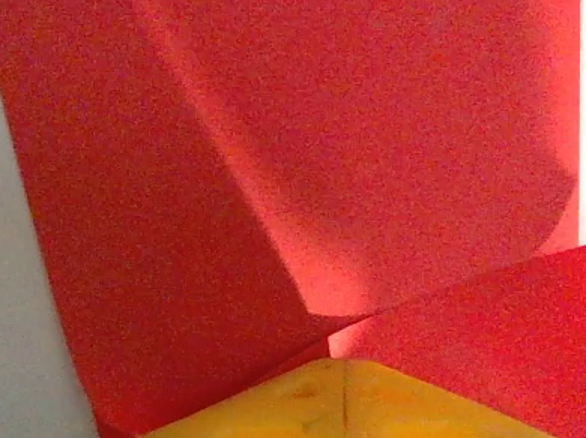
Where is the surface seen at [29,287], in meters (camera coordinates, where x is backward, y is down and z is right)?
(-0.071, 0.008, -0.030)

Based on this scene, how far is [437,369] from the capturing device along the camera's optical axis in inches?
4.24

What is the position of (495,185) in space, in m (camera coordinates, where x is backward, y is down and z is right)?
(-0.107, -0.006, 0.037)

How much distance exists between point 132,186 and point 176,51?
18 millimetres

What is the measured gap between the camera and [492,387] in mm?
116

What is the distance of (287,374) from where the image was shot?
0.088 m

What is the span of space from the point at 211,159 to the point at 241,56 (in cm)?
1.4

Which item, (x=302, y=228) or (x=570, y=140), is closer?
(x=302, y=228)

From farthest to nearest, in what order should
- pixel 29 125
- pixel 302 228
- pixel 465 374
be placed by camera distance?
pixel 465 374, pixel 302 228, pixel 29 125

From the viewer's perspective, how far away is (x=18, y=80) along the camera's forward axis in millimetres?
65

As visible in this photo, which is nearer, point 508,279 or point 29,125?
point 29,125

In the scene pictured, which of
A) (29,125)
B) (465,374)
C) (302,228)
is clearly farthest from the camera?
(465,374)

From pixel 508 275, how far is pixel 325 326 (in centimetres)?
4.2

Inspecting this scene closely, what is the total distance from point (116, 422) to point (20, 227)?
0.029 m

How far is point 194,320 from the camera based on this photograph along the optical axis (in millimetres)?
83

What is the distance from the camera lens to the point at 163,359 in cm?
8.2

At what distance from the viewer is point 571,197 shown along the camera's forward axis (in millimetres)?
121

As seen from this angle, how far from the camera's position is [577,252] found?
0.124 metres

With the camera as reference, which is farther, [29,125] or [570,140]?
[570,140]

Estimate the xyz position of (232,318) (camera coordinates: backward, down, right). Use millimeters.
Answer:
(-86, 14, -8)

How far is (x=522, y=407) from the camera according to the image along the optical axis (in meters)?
0.121

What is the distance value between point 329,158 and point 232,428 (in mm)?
39
